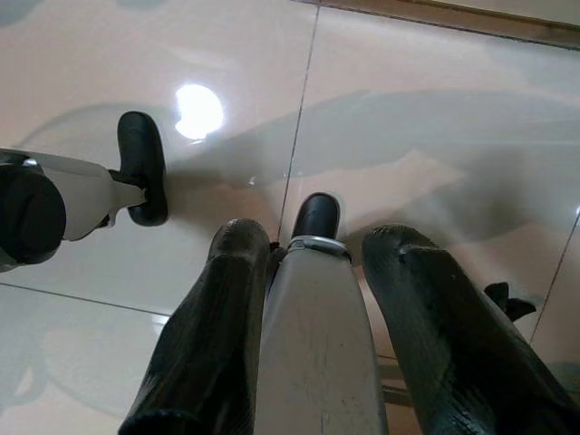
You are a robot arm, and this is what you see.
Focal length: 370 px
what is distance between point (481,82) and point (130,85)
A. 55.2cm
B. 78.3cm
A. 55.2cm

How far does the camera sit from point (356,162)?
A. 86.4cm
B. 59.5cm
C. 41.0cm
B. 59.5cm

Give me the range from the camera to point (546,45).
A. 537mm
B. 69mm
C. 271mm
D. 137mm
A. 537mm

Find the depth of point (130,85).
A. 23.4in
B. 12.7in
A. 23.4in

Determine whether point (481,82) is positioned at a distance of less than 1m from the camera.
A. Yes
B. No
A. Yes

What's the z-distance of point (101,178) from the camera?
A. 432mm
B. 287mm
A. 432mm

